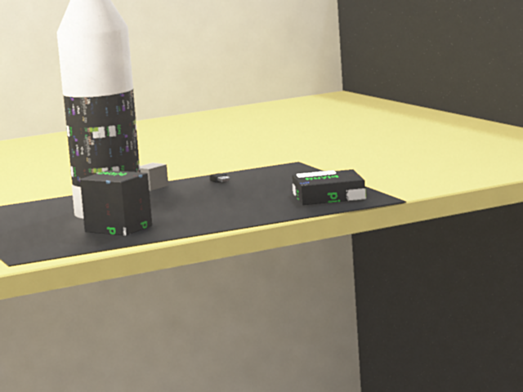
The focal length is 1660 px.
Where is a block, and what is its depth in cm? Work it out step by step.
Location: (156, 175)
Opposite edges: (152, 162), (159, 187)
Size in pixels = √((159 − 152)² + (187 − 162)²) = 26 px
Real size ≈ 3.6 cm
Distance = focal length × real size ÷ size in pixels = 1660 × 3.6 ÷ 26 = 229.8 cm
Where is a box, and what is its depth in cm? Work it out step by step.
Location: (328, 186)
Opposite edges: (294, 190), (364, 183)
Size in pixels = √((364 − 294)² + (190 − 183)²) = 70 px
Real size ≈ 9.3 cm
Distance = focal length × real size ÷ size in pixels = 1660 × 9.3 ÷ 70 = 220.5 cm
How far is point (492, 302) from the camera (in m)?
2.656
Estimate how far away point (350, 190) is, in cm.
207.6
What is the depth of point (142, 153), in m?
2.514
